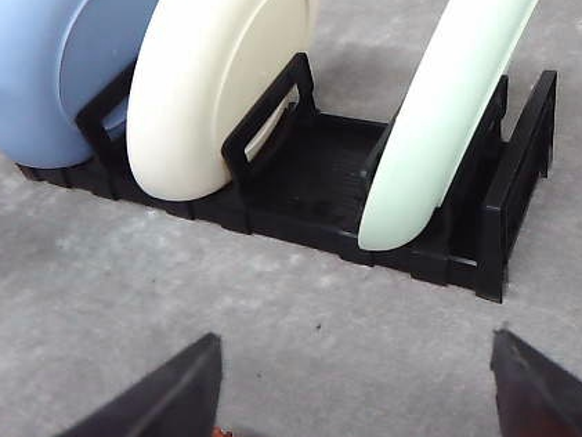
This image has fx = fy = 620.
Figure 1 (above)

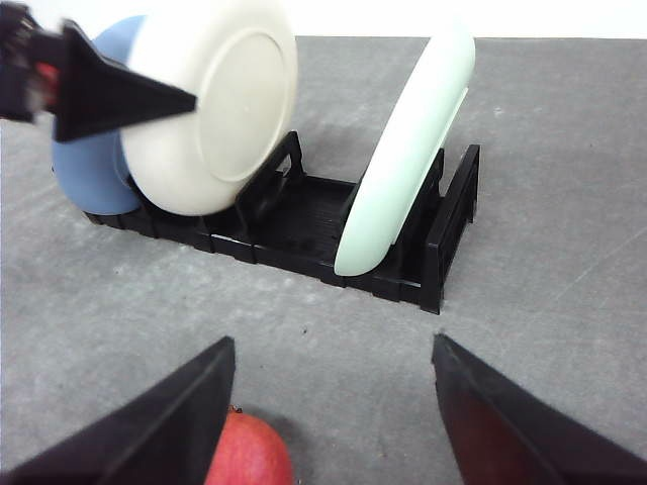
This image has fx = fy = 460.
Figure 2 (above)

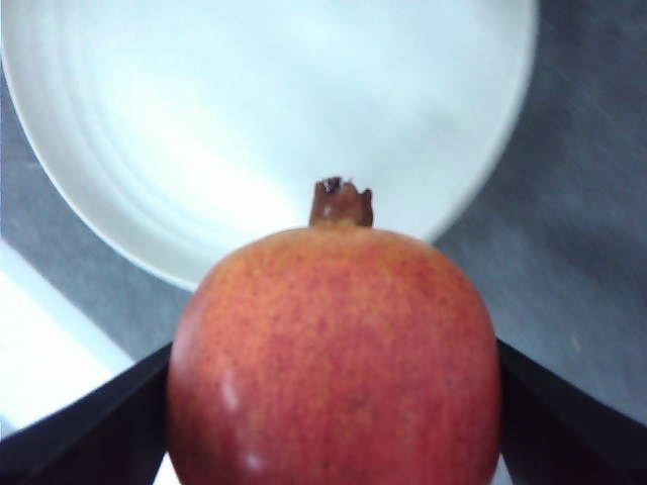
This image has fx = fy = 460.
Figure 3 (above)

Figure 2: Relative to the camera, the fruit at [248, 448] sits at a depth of 24.5 centimeters.
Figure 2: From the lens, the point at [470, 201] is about 40.0 centimeters away.
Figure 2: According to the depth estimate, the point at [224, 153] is 34.4 centimeters from the camera.
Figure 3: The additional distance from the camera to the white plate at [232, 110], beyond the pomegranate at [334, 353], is 11.5 centimeters.
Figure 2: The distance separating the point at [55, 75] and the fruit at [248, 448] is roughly 22.9 centimeters.
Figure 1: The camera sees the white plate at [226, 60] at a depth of 33.8 centimeters.
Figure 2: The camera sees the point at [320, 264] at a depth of 38.7 centimeters.
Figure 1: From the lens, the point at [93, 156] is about 48.3 centimeters away.
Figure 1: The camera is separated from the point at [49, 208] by 50.5 centimeters.
